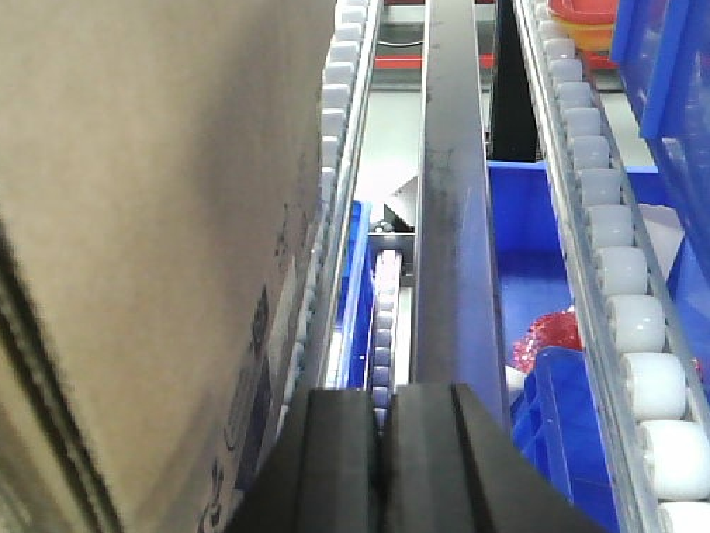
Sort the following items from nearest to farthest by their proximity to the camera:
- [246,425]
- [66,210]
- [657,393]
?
[66,210]
[246,425]
[657,393]

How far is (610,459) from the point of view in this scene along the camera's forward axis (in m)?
0.307

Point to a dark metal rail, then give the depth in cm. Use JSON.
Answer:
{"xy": [456, 169], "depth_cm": 45.1}

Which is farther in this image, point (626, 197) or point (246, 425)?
point (626, 197)

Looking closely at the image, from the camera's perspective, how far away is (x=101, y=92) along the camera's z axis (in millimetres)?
94

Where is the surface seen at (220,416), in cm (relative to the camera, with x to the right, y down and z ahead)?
(-3.2, 3.6, 16.9)

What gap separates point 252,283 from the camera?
195mm

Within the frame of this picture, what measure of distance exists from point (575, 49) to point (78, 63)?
510 mm

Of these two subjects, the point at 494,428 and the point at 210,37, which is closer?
the point at 494,428

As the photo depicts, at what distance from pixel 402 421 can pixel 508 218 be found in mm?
944

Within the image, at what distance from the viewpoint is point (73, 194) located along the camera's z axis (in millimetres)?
87

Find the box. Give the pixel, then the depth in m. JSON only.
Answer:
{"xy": [121, 211], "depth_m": 0.102}

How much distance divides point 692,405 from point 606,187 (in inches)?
5.94

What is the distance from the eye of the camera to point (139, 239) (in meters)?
0.108

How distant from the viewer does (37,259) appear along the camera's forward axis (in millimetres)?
79

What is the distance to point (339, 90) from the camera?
500mm

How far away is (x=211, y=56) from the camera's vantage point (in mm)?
139

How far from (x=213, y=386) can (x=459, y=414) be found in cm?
7.6

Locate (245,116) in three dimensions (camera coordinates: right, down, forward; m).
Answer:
(-0.027, -0.037, 0.168)
